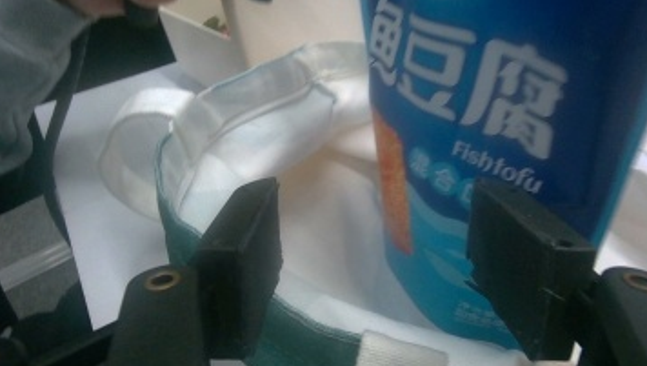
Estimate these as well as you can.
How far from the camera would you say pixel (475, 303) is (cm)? around 18.9 cm
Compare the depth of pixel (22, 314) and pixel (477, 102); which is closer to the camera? pixel (477, 102)
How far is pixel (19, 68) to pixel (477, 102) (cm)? around 32.9 cm
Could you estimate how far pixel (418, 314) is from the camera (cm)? around 23.9 cm
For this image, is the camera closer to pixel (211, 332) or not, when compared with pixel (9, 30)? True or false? true
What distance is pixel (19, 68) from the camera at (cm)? around 30.1 cm
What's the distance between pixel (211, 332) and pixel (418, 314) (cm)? around 19.0 cm
